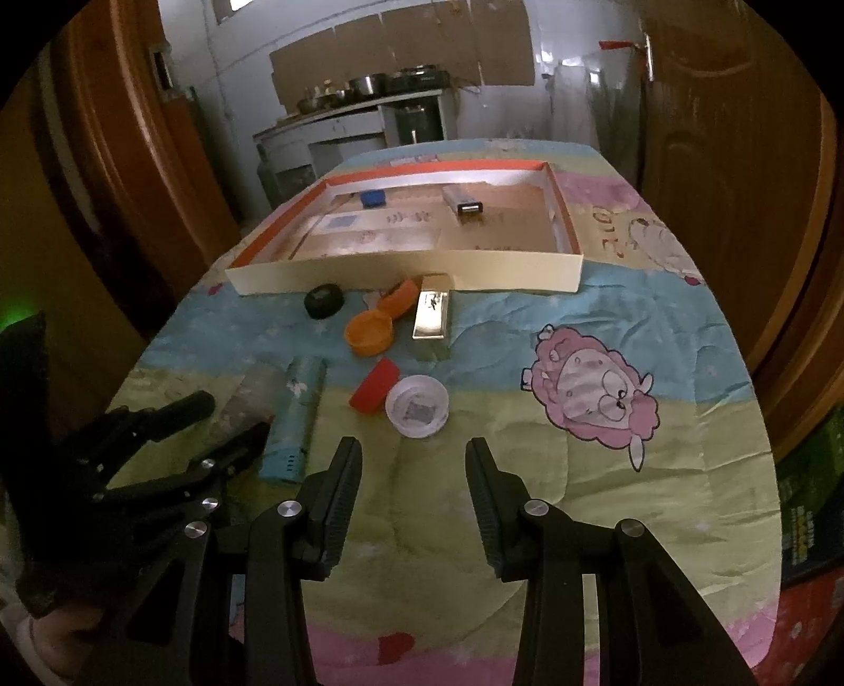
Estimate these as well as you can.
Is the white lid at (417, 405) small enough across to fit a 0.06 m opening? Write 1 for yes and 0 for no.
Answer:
1
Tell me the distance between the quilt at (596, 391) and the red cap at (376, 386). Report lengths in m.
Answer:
around 0.114 m
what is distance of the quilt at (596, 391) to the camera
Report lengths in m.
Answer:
around 0.152 m
